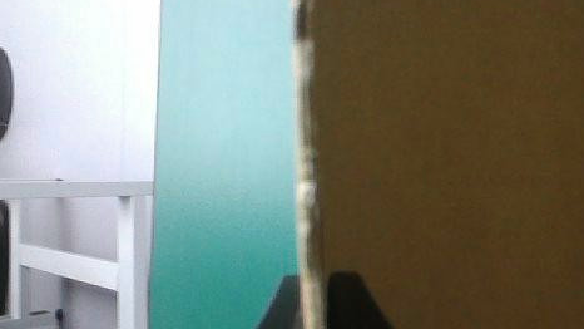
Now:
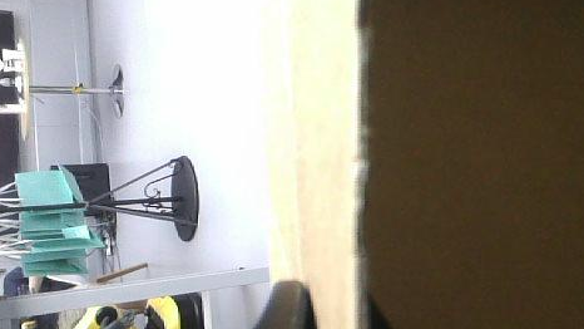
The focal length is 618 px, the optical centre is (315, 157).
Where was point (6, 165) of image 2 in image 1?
out of view
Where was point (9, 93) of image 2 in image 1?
out of view
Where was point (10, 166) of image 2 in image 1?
out of view
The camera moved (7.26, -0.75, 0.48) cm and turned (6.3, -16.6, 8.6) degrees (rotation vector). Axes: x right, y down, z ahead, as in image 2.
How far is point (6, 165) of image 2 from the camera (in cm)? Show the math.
Same point in image 1: out of view, so can't triangulate
Estimated depth ≈ 350.9 cm
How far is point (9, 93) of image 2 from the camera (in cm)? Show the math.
Same point in image 1: out of view, so can't triangulate
Estimated depth ≈ 355.1 cm
